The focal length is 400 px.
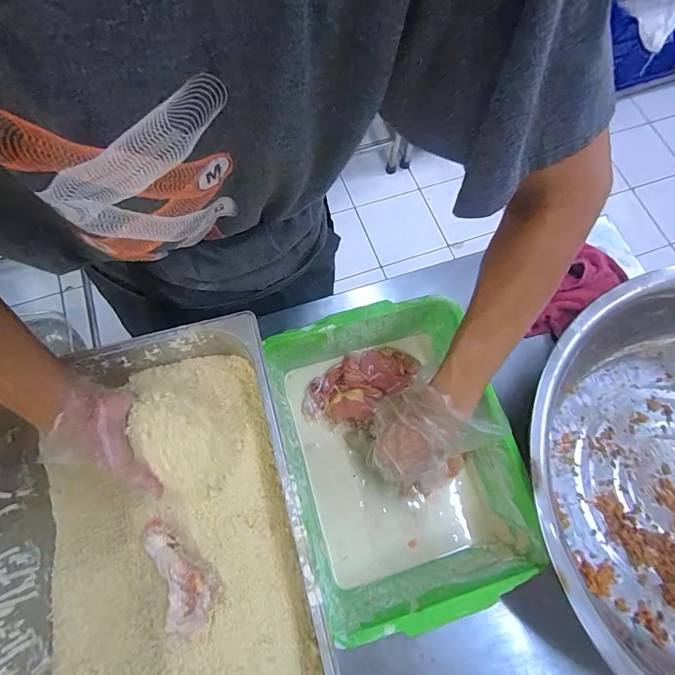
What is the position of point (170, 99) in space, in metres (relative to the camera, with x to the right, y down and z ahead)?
(-0.087, -0.123, 0.208)

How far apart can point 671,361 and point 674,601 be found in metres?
0.344

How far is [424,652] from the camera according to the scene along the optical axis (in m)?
0.523

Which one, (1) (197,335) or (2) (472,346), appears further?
(1) (197,335)

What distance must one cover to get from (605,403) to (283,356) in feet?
1.666

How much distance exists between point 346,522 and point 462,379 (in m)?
0.272

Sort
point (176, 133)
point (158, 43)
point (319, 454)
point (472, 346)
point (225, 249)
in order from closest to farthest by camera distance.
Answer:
point (158, 43) < point (176, 133) < point (472, 346) < point (225, 249) < point (319, 454)

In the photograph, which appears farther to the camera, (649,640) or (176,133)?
(649,640)

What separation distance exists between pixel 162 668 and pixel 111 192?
21.08 inches

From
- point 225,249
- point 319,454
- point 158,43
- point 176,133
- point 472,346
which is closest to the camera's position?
point 158,43

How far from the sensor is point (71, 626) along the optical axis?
0.458 m

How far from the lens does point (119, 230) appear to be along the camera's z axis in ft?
0.983

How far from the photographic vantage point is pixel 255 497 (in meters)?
0.510

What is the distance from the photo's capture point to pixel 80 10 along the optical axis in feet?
0.511

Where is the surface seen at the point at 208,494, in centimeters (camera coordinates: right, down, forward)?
(-16.4, 19.9, 50.9)

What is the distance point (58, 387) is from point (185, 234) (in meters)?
0.262

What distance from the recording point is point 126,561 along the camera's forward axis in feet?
1.609

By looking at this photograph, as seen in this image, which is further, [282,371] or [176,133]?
[282,371]

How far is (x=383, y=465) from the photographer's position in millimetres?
495

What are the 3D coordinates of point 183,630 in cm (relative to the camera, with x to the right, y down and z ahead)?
(-18.7, 35.6, 48.8)

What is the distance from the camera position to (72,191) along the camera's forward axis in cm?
25.2

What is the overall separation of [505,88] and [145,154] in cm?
20.9

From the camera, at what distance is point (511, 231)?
354 millimetres
